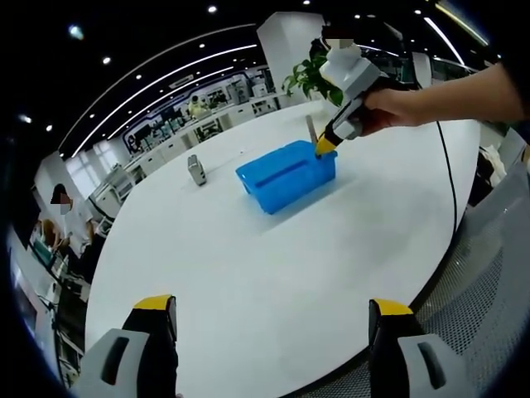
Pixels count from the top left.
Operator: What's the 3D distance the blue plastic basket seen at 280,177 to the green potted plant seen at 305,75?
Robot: 53.3 cm.
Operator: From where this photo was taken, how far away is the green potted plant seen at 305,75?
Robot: 54.0 cm.
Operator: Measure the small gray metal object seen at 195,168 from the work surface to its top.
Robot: 6.8 cm.
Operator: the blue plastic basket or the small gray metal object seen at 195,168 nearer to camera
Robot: The blue plastic basket.
